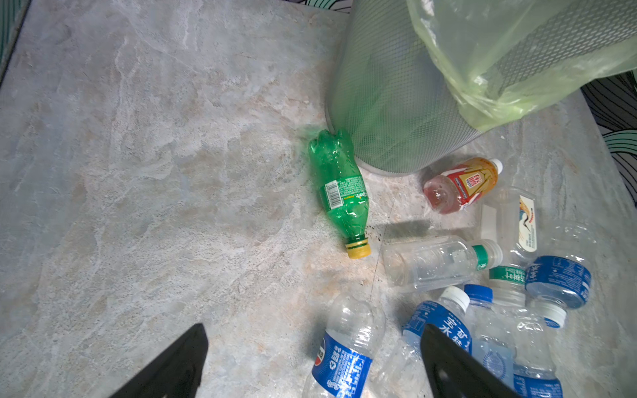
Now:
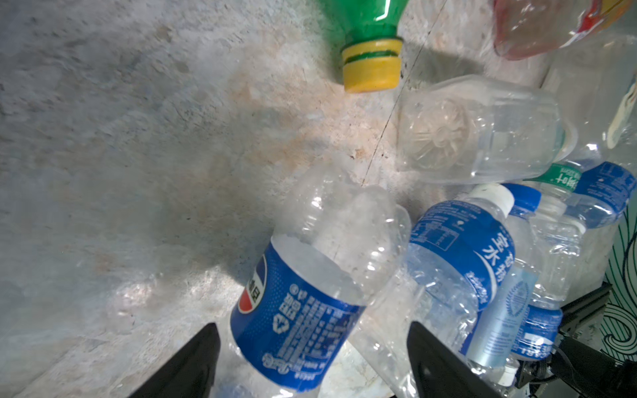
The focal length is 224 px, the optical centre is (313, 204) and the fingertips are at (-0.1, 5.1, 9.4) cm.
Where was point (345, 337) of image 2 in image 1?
[363, 374]
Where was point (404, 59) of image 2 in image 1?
[378, 232]
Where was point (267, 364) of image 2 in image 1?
[329, 385]
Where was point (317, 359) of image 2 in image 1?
[350, 383]
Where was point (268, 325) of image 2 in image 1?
[328, 366]
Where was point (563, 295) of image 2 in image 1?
[548, 365]
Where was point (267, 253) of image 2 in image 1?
[324, 335]
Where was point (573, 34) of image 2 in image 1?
[460, 205]
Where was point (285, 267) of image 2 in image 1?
[332, 339]
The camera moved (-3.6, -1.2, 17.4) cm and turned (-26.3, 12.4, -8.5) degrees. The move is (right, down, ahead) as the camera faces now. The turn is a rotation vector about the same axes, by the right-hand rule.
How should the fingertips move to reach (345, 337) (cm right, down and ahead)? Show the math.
Same point in image 1: (363, 374)
Lens distortion: small, but non-square pixels can throw off triangulation
Estimated depth ≈ 10.2 cm
Right of the camera ≈ 1.5 cm
Down from the camera ≈ 5.7 cm
From the fingertips = (right, down, depth) - fingertips = (1.5, 5.7, 10.2) - (-0.1, 5.1, 9.4) = (1.6, 0.6, 0.8) cm
If I closed now, would that point be between the fingertips? yes
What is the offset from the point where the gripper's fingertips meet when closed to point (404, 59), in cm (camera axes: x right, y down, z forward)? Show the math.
Same point in image 1: (378, 232)
Lens distortion: small, but non-square pixels can throw off triangulation
Estimated depth ≈ 15.8 cm
Right of the camera ≈ 6.4 cm
Down from the camera ≈ -9.6 cm
From the fingertips = (right, down, depth) - fingertips = (6.4, -9.6, 15.8) - (-0.1, 5.1, 9.4) = (6.5, -14.7, 6.4) cm
If I closed now, would that point be between the fingertips? no
